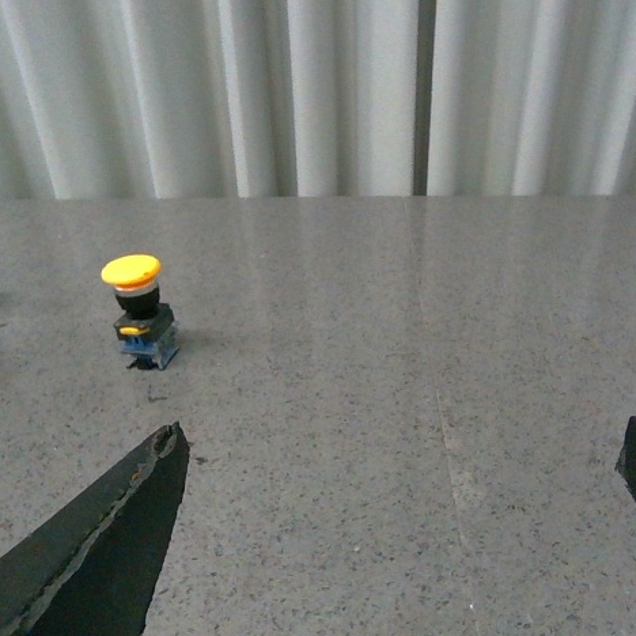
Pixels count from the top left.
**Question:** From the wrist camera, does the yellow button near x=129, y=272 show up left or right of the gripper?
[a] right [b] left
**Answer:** [b]

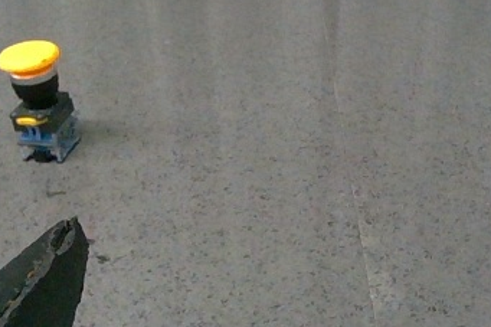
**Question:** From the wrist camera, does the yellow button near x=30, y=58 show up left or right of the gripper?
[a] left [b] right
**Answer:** [a]

